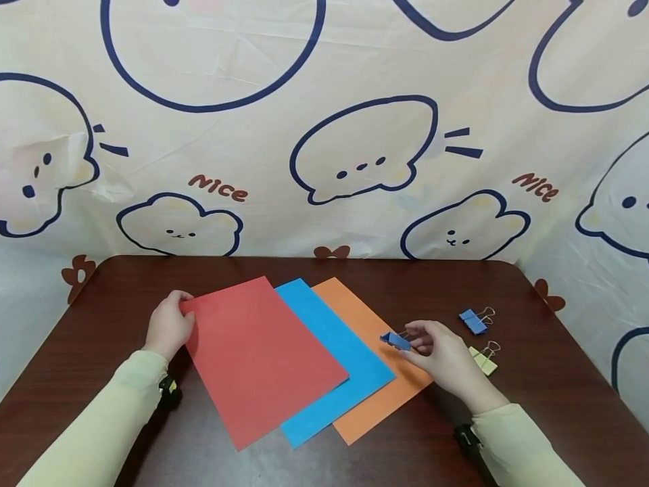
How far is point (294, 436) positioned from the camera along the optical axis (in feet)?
1.54

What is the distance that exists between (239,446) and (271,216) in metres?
0.44

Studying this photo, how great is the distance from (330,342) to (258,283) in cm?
20.0

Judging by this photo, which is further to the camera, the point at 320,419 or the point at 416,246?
the point at 416,246

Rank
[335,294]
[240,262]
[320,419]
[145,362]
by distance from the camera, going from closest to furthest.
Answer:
[145,362]
[320,419]
[335,294]
[240,262]

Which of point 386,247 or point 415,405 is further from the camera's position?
point 386,247

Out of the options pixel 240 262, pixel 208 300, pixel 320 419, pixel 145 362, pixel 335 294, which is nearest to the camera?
pixel 145 362

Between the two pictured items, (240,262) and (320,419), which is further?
(240,262)

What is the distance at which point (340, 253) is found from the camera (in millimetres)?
787

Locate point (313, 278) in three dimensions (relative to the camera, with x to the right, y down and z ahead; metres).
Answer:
(-0.026, 0.086, 0.723)

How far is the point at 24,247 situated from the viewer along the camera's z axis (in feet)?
1.55

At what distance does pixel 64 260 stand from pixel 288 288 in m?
0.44

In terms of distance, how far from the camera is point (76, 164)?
525 mm

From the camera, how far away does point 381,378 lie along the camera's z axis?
1.799 feet

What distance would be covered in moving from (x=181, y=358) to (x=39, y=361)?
0.749ft

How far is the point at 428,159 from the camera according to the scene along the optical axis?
63.6 cm

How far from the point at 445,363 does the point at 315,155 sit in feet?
1.35

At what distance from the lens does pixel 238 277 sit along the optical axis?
28.25 inches

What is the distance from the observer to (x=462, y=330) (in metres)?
0.65

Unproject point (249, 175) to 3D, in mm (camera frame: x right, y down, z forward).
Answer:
(-133, -134, 561)

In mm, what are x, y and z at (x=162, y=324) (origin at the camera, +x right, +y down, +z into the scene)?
(-259, 143, 495)

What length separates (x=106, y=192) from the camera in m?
0.57

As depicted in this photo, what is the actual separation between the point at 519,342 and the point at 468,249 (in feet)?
0.79
